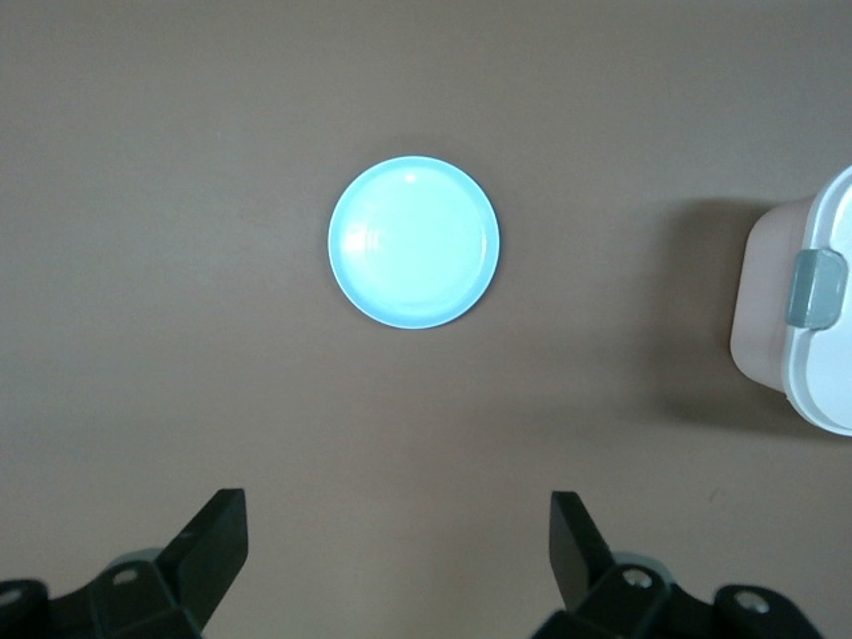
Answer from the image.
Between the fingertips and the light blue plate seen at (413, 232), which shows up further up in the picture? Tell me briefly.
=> The light blue plate seen at (413, 232) is further up in the picture.
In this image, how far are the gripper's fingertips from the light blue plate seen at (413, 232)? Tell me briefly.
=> Around 44.1 cm to the light blue plate seen at (413, 232).
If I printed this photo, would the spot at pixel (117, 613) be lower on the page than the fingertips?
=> Yes.
